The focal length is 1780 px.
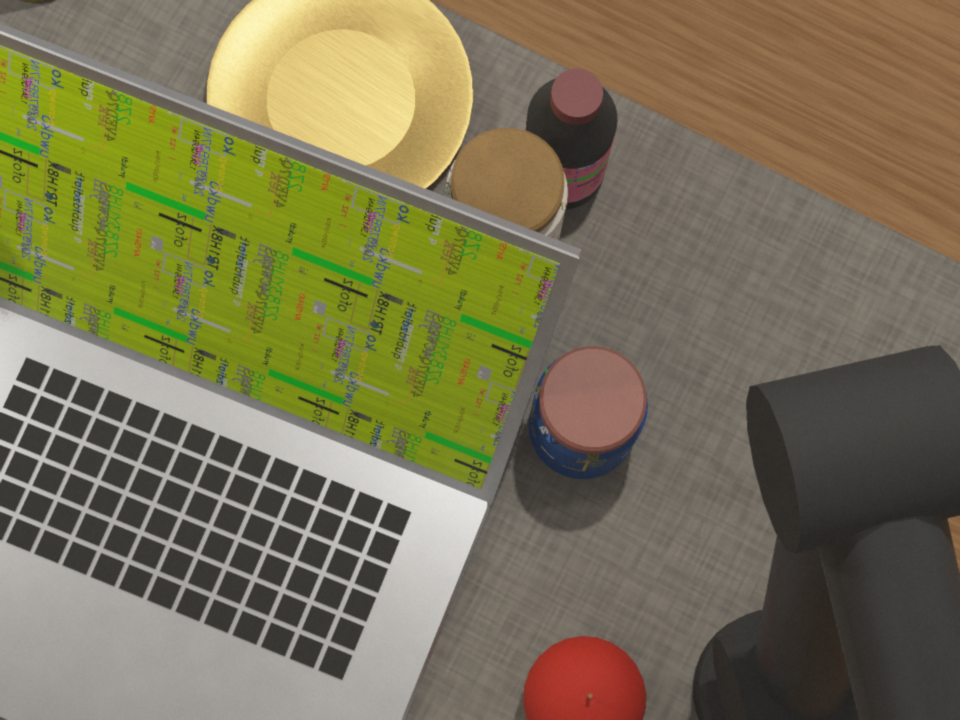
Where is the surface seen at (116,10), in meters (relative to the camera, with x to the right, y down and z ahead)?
(-0.243, -0.234, 1.192)

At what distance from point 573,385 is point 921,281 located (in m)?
0.27

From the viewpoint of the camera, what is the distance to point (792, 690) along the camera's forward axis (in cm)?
94.4

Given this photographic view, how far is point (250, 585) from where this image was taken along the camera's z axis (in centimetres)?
109.8

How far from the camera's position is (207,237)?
1.03 meters

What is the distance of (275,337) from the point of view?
1.07m

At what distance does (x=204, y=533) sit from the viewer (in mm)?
1105

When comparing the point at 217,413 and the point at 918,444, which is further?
the point at 217,413

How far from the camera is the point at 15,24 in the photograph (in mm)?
1189

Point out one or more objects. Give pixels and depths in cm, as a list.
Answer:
- plate (350, 80): 118.0 cm
- bottle (576, 129): 105.3 cm

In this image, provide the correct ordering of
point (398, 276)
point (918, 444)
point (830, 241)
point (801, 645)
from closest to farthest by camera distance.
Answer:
point (918, 444)
point (801, 645)
point (398, 276)
point (830, 241)

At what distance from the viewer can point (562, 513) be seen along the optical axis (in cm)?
112.3

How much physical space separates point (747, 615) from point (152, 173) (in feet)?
1.44

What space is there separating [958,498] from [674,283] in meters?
0.43

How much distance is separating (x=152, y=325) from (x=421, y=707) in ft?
0.94

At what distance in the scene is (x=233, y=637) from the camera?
3.579 ft

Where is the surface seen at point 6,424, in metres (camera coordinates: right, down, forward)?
(-0.296, 0.040, 1.116)

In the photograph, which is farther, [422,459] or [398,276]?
[422,459]
